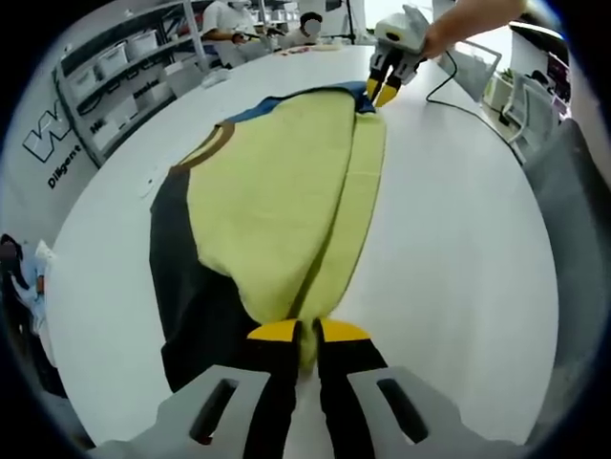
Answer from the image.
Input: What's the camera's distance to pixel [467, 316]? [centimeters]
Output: 10.6 centimeters
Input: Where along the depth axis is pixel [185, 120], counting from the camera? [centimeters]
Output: 39.0 centimeters
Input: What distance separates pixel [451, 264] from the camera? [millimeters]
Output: 132 millimeters
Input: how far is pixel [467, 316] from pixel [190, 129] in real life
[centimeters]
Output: 52.1 centimeters
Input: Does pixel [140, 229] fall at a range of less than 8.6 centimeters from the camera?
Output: nope
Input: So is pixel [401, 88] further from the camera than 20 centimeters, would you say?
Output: yep
